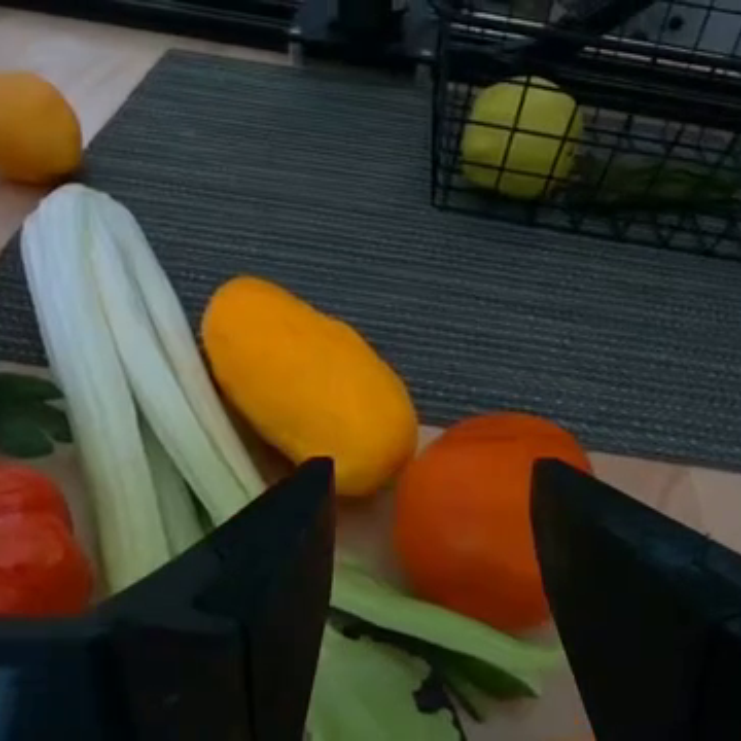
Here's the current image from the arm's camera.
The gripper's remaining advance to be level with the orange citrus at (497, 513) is 81 millimetres.
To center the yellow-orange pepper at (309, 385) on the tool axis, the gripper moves 38 millimetres left and 34 millimetres down.
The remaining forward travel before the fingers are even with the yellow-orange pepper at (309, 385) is 140 millimetres.
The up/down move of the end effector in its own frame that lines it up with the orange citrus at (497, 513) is 54 millimetres down.
